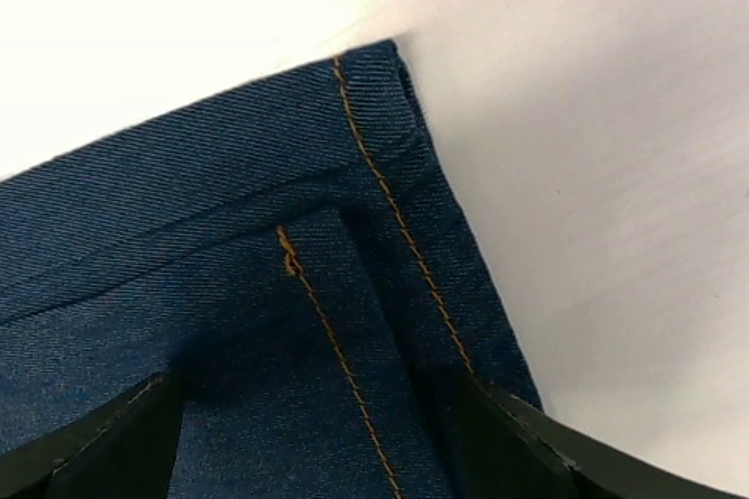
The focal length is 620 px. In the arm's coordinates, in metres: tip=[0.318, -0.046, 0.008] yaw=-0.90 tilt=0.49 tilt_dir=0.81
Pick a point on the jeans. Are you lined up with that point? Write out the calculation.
Jeans: pixel (266, 245)
Spot straight below the gripper: (314, 387)
Offset right in the image ≈ -0.010 m
Offset up in the image ≈ 0.035 m
Image right, in the arm's axes = (cos(yaw), sin(yaw)) = (cos(-0.90), sin(-0.90)) = (0.622, -0.783)
Image up, in the arm's axes = (-sin(yaw), cos(yaw)) = (0.783, 0.622)
Move = offset right × image right + offset up × image up = -0.010 × (0.622, -0.783) + 0.035 × (0.783, 0.622) = (0.021, 0.030) m
Target = tip + move = (0.318, -0.046) + (0.021, 0.030) = (0.339, -0.016) m
Length of the move = √(0.021² + 0.030²) = 0.037 m
Lined up (within 0.02 m)? 0.037 ≥ 0.02, so no
